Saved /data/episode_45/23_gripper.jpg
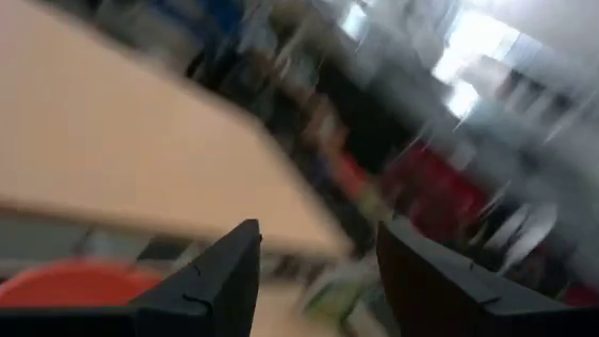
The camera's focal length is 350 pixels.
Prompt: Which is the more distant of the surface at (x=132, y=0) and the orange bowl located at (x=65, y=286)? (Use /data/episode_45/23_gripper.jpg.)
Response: The surface at (x=132, y=0) lies farther out.

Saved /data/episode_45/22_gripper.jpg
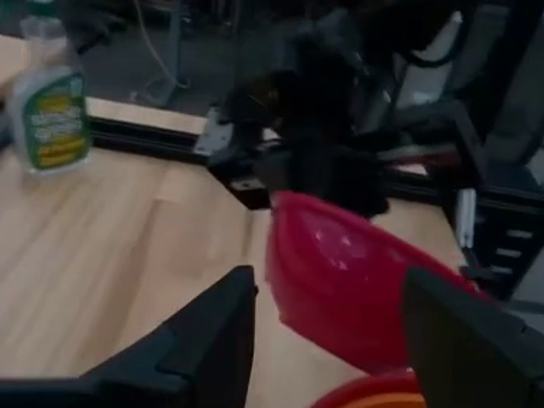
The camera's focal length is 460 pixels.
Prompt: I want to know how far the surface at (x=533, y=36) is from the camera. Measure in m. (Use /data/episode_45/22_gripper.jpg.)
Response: Somewhere near 0.61 m.

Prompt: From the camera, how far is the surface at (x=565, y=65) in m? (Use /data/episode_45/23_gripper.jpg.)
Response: Roughly 3.26 m from the viewpoint.

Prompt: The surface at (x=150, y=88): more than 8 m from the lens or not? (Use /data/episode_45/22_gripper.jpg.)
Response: No

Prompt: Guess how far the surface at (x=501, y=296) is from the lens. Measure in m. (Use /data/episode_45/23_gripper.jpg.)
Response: I'd say 0.06 m.

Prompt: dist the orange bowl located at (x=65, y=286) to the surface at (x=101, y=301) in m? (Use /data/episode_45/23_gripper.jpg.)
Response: That's roughly 0.05 m.

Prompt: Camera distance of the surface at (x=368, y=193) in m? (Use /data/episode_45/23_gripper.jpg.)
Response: It's roughly 3.22 m from the lens.

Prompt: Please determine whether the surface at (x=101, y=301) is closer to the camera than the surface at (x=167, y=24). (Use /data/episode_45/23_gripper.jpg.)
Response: Yes

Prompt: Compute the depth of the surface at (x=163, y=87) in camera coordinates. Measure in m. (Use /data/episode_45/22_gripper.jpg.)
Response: That's 3.31 m.

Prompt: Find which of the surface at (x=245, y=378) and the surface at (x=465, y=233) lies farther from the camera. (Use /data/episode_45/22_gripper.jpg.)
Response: The surface at (x=465, y=233) is deeper.

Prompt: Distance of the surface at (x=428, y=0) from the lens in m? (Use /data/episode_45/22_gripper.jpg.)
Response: Roughly 0.26 m.

